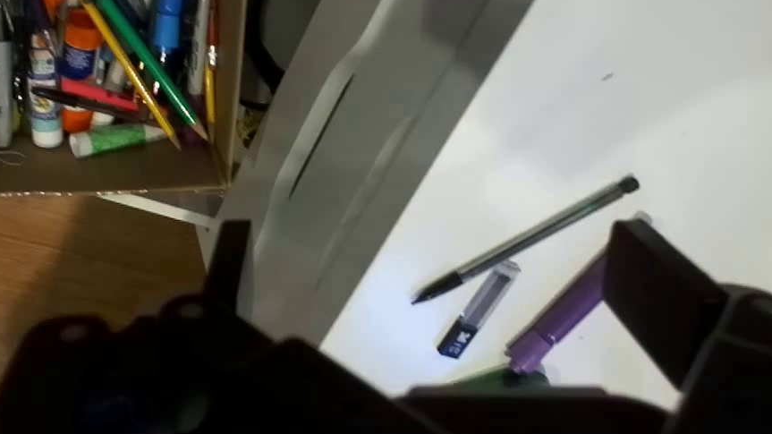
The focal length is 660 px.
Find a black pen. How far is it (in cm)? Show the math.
Pixel: (615, 191)
Opposite edges: (412, 301), (636, 179)
Size in the image = √((636 - 412)² + (301 - 179)²) = 255 px
Physical size ≈ 14.3 cm
Distance from the camera = focal length · physical size / size in the image = 660 · 14.3 / 255 = 37.0 cm
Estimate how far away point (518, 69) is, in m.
0.318
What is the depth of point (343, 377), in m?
0.090
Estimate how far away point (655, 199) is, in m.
0.385
